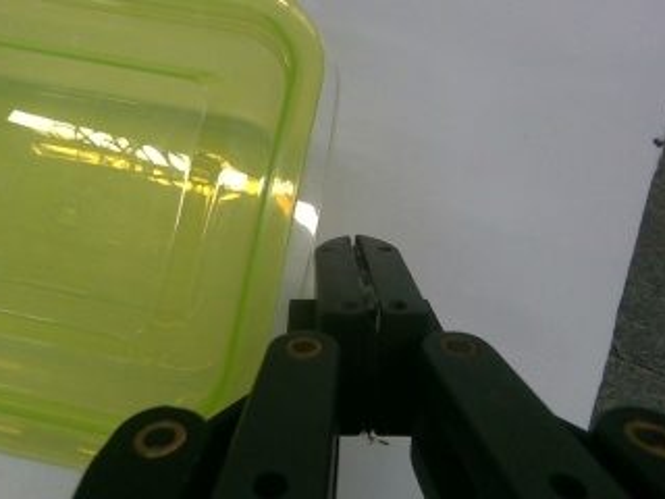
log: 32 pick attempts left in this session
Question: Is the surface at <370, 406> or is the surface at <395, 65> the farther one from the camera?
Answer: That would be the surface at <395, 65>.

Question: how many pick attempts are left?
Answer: 32 attempts

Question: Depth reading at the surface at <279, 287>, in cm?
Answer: Looks like 14.0 cm.

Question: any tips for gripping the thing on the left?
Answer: pinch the rim gently, thin plastic may flex

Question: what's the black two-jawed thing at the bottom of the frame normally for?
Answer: grasping and holding objects

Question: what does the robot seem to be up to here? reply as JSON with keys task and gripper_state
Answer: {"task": "possibly approaching a green plastic container", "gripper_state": "closed"}

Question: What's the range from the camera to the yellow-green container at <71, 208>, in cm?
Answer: It's roughly 14.3 cm from the lens.

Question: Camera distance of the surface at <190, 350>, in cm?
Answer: Roughly 13.4 cm.

